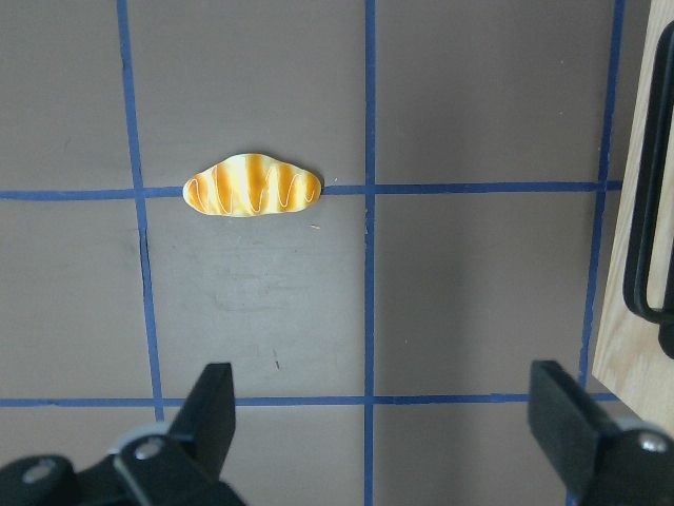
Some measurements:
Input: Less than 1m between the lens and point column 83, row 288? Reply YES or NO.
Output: YES.
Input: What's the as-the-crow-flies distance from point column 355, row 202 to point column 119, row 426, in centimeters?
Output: 36.7cm.
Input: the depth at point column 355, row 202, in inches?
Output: 19.8in.
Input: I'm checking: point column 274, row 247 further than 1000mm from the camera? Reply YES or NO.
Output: NO.
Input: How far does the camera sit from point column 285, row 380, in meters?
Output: 0.544m.
